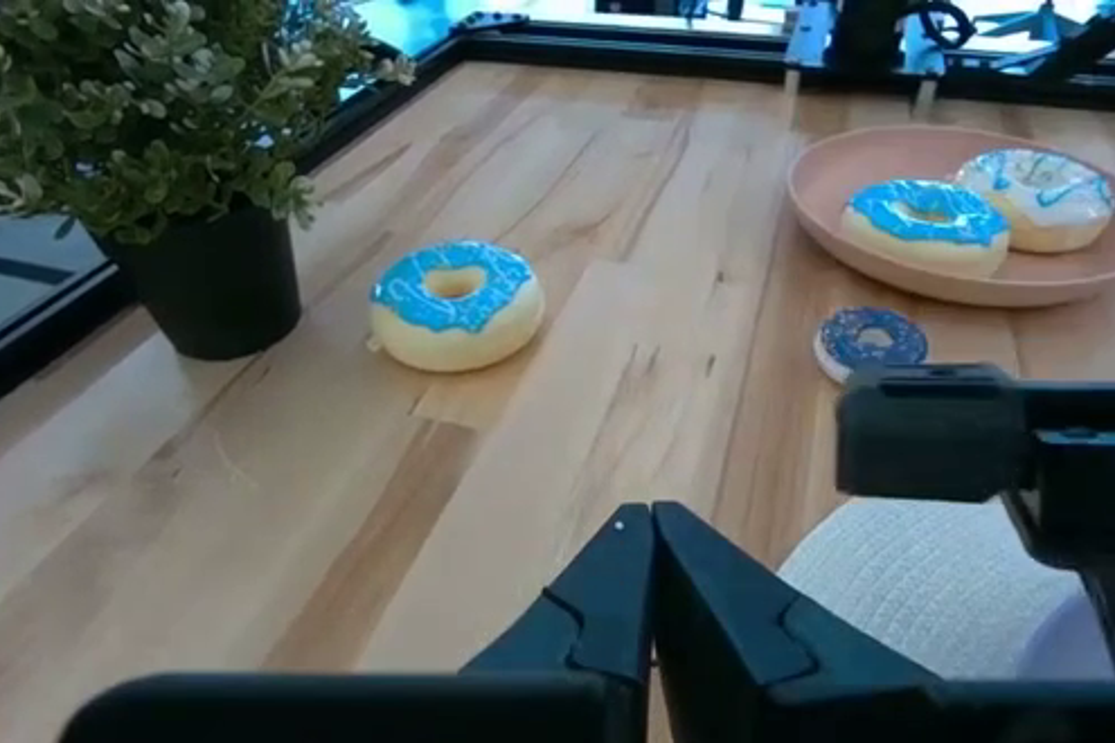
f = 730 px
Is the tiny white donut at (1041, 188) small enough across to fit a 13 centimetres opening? yes
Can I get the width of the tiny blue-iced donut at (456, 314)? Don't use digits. eight centimetres
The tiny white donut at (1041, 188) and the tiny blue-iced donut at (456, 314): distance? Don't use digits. thirty-two centimetres
